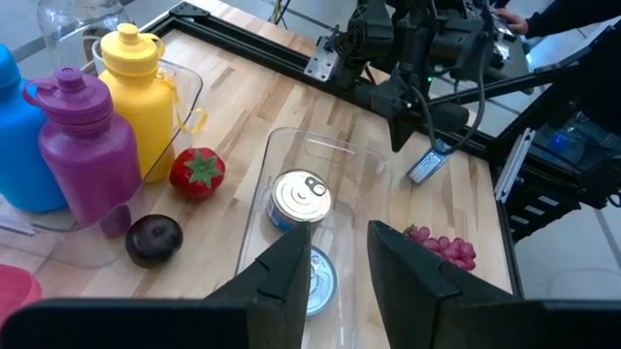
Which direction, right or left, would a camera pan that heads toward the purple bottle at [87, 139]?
left
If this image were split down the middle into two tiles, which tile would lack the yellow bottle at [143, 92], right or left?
right
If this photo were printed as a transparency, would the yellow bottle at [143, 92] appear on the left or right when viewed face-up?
left
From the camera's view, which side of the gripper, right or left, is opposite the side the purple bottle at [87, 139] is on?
right
